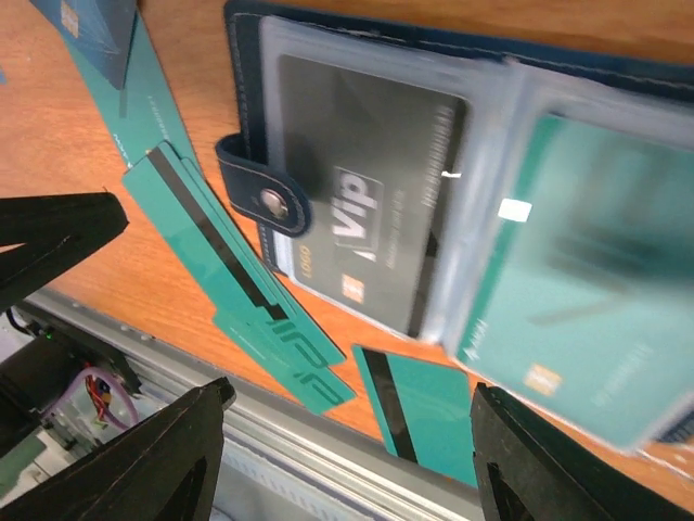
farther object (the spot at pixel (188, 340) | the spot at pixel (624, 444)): the spot at pixel (188, 340)
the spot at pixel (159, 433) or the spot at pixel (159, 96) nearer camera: the spot at pixel (159, 433)
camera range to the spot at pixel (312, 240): 0.148 meters
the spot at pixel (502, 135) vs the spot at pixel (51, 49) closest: the spot at pixel (502, 135)
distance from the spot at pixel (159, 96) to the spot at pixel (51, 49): 0.064 meters
